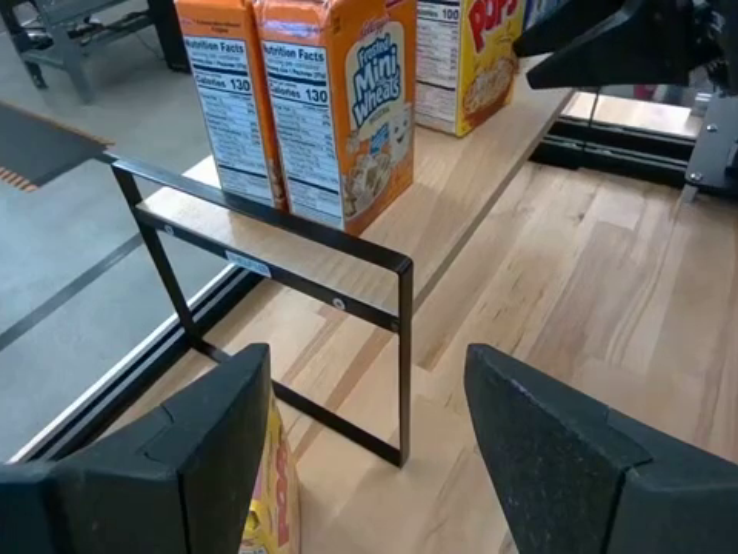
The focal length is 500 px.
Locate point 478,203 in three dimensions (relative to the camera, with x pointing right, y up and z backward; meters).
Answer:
(0.063, 0.042, -0.295)

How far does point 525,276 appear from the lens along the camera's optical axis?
0.458 meters

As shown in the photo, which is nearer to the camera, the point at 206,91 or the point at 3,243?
the point at 206,91

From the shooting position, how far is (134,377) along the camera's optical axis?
380 millimetres

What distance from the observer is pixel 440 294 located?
1.466 ft

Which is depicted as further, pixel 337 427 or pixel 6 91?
pixel 6 91

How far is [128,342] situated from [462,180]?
149.4 centimetres

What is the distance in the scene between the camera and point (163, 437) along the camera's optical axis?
0.205 feet

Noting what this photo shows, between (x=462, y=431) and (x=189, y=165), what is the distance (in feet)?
7.487

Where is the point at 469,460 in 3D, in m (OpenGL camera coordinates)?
(0.066, -0.122, -0.335)

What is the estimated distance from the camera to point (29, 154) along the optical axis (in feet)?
8.287

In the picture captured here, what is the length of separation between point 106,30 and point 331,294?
12.598ft

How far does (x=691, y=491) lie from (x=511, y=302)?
39.6cm

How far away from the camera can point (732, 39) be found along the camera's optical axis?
0.234 metres

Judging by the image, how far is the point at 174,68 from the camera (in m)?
3.271

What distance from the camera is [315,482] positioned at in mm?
327

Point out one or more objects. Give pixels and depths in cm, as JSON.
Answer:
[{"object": "shelf", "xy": [449, 190], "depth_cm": 30.7}]

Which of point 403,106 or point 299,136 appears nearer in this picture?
point 299,136
